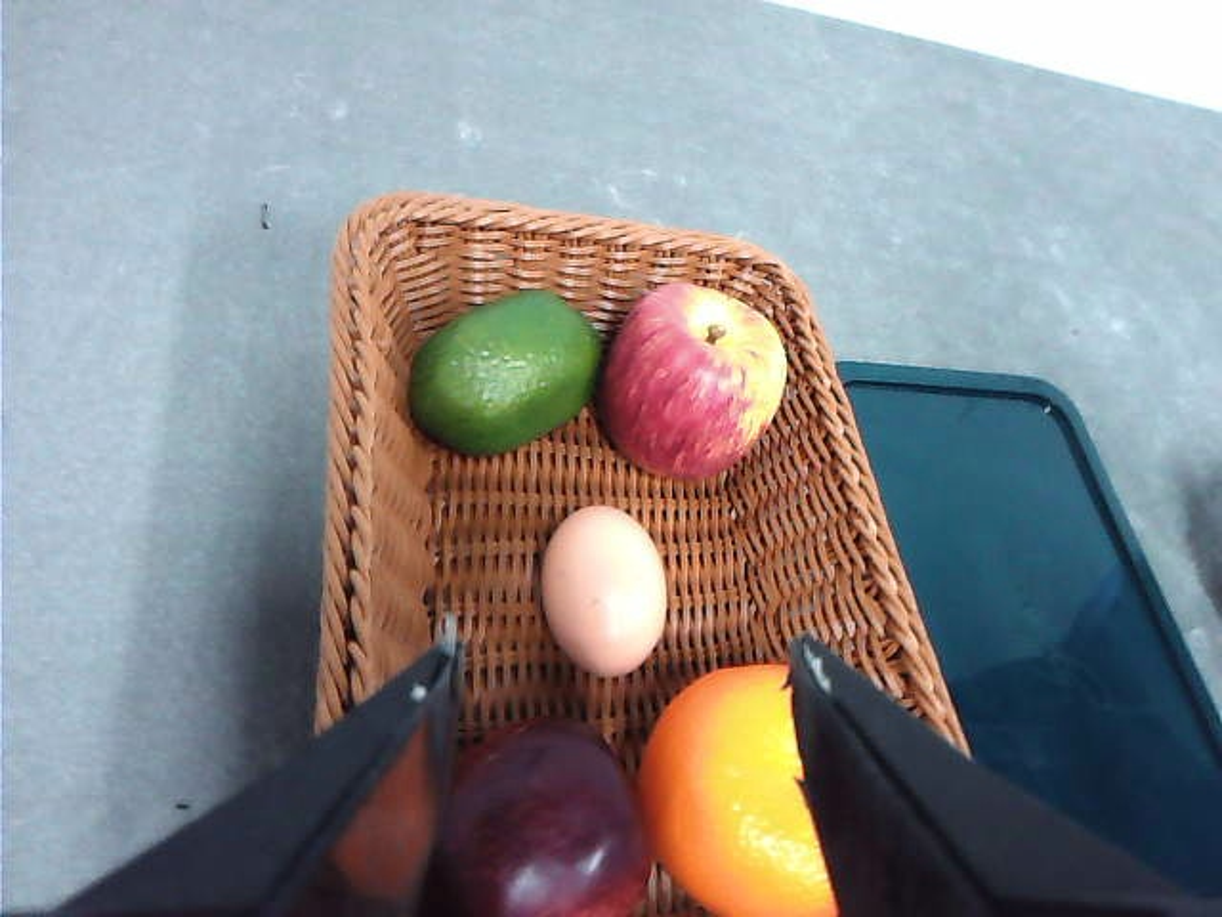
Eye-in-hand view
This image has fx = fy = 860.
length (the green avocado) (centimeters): 8
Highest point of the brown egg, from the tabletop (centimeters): 5
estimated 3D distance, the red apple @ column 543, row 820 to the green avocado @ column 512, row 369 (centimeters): 15
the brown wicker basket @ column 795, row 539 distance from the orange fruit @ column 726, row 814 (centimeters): 13
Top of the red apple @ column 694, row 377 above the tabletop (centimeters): 8
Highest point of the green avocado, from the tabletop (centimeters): 7
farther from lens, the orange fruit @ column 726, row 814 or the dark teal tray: dark teal tray
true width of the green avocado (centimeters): 5
